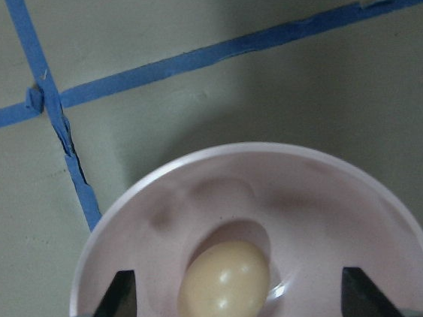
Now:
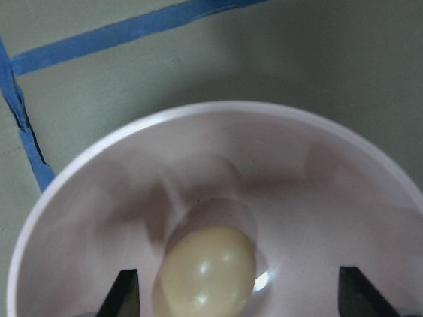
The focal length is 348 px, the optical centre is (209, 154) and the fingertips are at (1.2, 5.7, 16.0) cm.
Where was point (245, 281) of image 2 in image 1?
[260, 289]
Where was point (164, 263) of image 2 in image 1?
[189, 272]
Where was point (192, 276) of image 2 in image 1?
[213, 284]
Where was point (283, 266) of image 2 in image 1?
[296, 277]
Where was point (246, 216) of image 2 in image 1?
[263, 233]
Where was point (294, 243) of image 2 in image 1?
[306, 256]
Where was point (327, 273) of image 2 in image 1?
[336, 283]
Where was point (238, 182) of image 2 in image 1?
[256, 203]
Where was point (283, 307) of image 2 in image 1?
[296, 313]
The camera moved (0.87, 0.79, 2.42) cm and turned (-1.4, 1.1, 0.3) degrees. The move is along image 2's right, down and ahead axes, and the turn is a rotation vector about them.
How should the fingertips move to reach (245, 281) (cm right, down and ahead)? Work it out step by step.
Match in image 1: (260, 289)
Lens distortion: small, but there's too little parallax to triangulate reliably
Depth by eye ≈ 15.2 cm
Right of the camera = (x - centre x) · depth / focal length = (245 - 209) · 15.2 / 348 = 1.6 cm
Down from the camera = (y - centre y) · depth / focal length = (281 - 154) · 15.2 / 348 = 5.5 cm
From the fingertips = (right, down, depth) - fingertips = (1.6, 5.5, 15.2) - (1.2, 5.7, 16.0) = (0.4, -0.2, -0.8) cm
Is that point where the fingertips would close? yes
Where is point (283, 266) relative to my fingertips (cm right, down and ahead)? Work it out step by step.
Match in image 1: (296, 277)
Lens distortion: small
Without the rotation = (296, 277) rotated by (1.4, -1.1, -0.3) degrees = (289, 267)
Shift in x = 289 - 283 = 6 px, too small to triangulate
Depth by eye ≈ 17.9 cm
Right of the camera = (x - centre x) · depth / focal length = (283 - 209) · 17.9 / 348 = 3.8 cm
Down from the camera = (y - centre y) · depth / focal length = (266 - 154) · 17.9 / 348 = 5.8 cm
From the fingertips = (right, down, depth) - fingertips = (3.8, 5.8, 17.9) - (1.2, 5.7, 16.0) = (2.6, 0.1, 1.9) cm
Is that point where the fingertips would close? no
